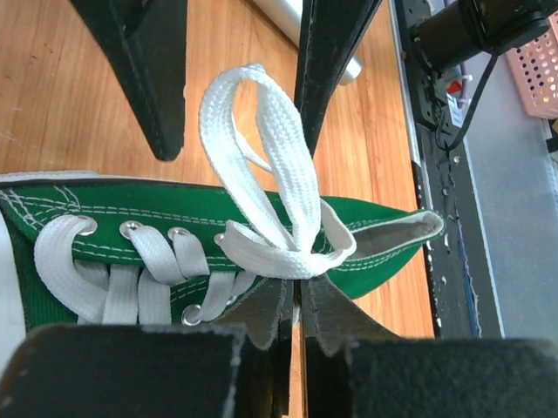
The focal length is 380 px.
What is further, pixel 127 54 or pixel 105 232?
pixel 105 232

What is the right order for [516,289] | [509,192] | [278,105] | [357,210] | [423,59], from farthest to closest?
1. [509,192]
2. [516,289]
3. [423,59]
4. [357,210]
5. [278,105]

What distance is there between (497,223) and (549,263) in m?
0.18

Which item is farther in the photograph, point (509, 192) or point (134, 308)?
point (509, 192)

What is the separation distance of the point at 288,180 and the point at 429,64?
39.3 centimetres

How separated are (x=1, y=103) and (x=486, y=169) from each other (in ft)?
1.68

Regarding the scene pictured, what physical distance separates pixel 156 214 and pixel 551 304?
23.04 inches

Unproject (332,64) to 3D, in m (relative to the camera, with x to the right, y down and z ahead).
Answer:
(0.014, -0.037, 0.095)

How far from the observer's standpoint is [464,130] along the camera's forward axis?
38.0 centimetres

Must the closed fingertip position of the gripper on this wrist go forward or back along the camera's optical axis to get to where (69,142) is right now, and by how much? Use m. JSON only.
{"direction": "forward", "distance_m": 0.028}

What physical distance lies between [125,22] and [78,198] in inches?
2.78

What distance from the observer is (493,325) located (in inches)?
15.07

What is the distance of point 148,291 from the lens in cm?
13.3

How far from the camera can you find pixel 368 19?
0.288 feet

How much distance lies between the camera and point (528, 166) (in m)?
0.61

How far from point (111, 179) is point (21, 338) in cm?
6.7

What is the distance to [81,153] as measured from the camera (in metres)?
0.18

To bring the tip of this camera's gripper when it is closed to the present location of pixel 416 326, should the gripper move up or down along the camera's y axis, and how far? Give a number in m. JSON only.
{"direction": "down", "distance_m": 0.079}

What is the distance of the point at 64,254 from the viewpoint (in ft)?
0.40

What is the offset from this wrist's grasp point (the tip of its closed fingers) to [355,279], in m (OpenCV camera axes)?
(0.032, 0.018, 0.043)

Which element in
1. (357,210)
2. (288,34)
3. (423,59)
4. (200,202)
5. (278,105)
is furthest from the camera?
(423,59)

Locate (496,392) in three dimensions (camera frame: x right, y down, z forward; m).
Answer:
(0.018, 0.015, 0.030)

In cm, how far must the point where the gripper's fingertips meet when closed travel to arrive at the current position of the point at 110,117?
12.0

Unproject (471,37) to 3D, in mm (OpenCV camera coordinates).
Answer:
(200, -179, 380)

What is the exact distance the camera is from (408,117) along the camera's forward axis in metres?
0.39

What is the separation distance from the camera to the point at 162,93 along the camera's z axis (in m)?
0.12

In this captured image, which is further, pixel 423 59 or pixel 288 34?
pixel 423 59
